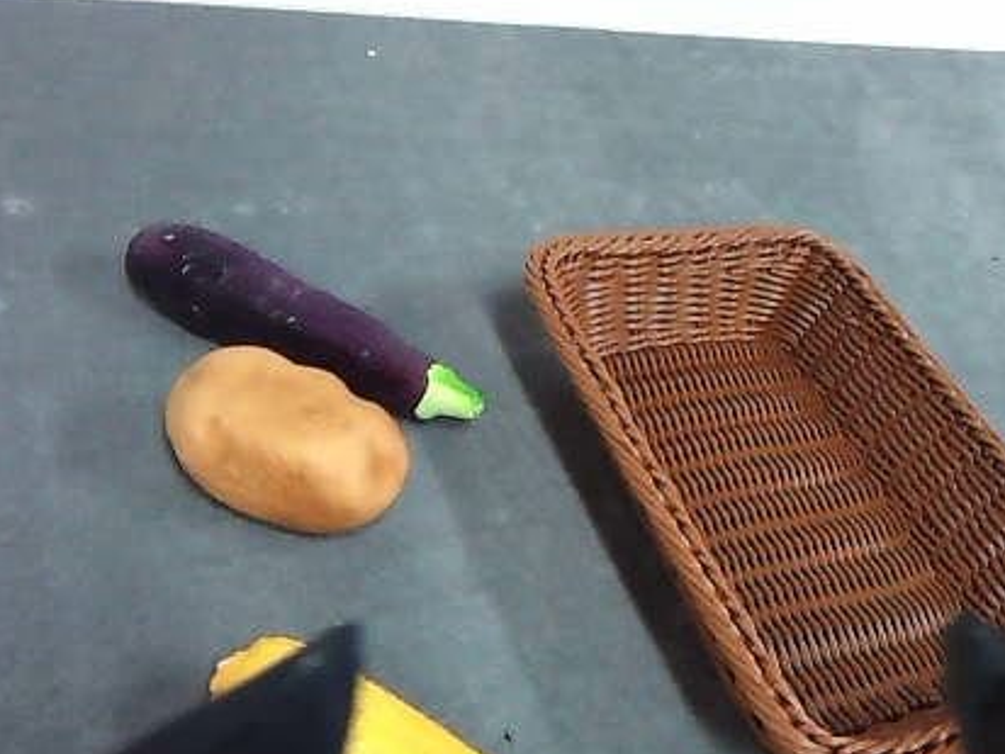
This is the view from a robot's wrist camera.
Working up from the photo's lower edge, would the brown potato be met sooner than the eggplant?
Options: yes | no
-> yes
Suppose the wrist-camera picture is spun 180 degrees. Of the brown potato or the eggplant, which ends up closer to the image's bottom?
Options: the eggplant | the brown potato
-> the eggplant
